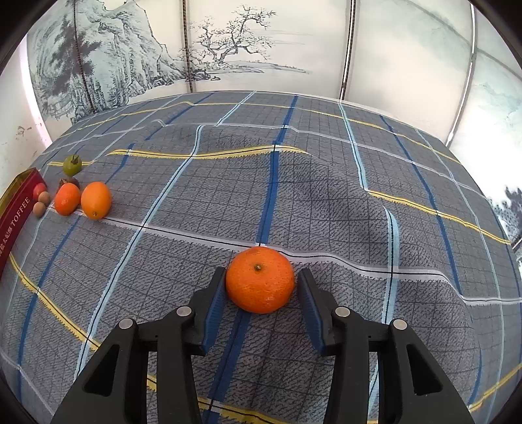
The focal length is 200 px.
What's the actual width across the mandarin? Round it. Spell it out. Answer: four centimetres
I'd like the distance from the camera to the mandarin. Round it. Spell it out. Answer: ten centimetres
